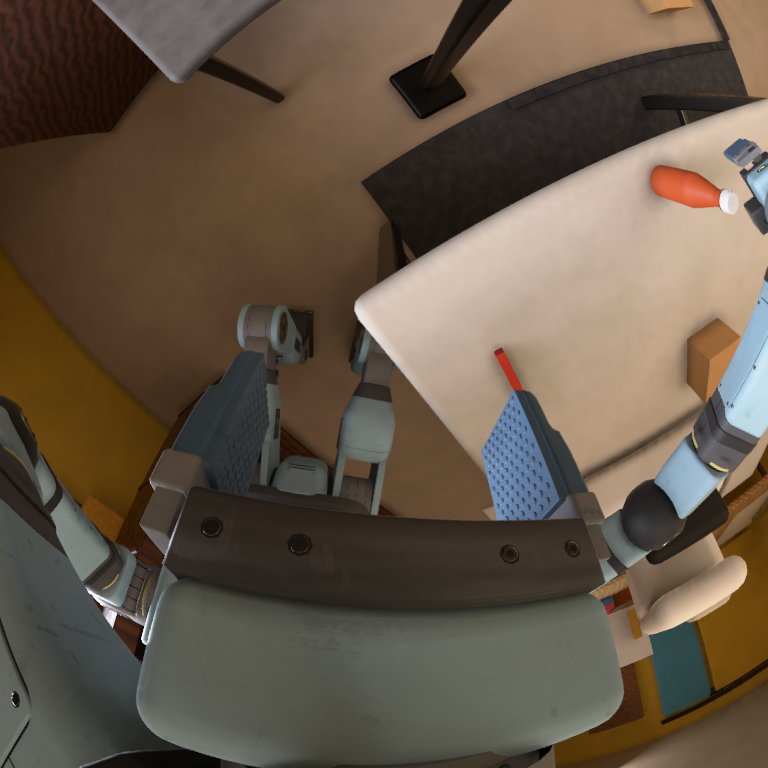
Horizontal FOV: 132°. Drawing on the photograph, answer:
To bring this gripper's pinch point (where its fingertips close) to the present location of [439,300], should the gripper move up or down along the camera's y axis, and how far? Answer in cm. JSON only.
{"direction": "up", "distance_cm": 14.5}

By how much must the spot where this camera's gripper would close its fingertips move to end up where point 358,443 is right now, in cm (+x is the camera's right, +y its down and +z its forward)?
(-6.5, 13.9, 69.2)

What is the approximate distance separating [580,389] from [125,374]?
2145 mm

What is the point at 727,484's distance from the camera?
64.8 cm

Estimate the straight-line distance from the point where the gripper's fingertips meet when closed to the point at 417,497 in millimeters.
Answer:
2211

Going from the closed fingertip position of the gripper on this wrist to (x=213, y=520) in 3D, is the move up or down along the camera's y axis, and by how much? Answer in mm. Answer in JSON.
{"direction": "down", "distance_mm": 17}

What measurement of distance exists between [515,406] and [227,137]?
1.344 meters

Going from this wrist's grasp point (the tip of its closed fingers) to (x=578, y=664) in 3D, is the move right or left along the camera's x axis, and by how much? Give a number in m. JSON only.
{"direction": "right", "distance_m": 0.037}

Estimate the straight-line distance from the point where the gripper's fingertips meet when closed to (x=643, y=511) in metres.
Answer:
0.408

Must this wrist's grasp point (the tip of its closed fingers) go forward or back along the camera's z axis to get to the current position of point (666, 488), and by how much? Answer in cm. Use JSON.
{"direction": "forward", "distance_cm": 16.9}

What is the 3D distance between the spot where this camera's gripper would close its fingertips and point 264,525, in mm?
79

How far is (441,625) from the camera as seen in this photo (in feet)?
0.156

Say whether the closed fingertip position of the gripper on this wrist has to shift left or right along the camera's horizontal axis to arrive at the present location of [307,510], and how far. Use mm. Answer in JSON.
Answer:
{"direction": "left", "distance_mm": 16}

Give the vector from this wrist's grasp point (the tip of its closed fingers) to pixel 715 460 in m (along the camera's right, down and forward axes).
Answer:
(0.363, 0.074, 0.097)

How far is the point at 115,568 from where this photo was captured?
32.5 centimetres

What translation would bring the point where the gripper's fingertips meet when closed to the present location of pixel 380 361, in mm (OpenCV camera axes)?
(-10, -69, 748)

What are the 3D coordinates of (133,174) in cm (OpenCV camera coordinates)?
(-104.3, -87.3, 91.2)

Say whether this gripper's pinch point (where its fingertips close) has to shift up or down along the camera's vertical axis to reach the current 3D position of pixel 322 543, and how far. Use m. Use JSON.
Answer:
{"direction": "down", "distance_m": 0.020}

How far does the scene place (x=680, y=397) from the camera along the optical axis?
65.4 cm

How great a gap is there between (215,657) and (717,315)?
0.970 meters
